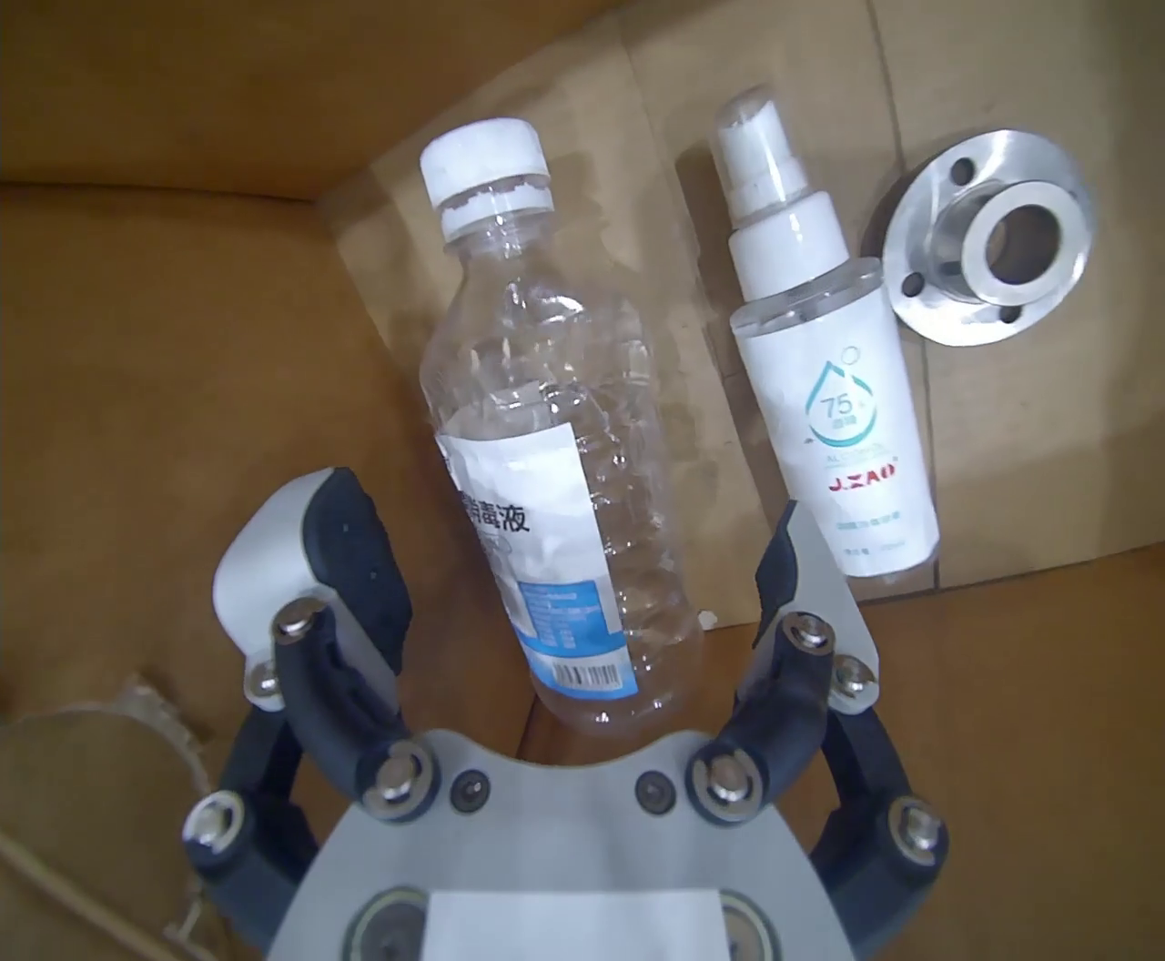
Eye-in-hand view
Input: One statement says the round metal flange located at (952,245) is right of the image centre; another says it is left. Which should be accepted, the second or the first?
A) the first
B) the second
Output: A
Input: To look directly at the white spray bottle located at (815,328), should a person facing the camera head-on turn left or right?
A) left
B) right
Output: A
Input: Would a gripper starting at the right edge of the image have more or less risk of hitting the white spray bottle located at (815,328) than one at the left edge?
A) less
B) more
Output: B
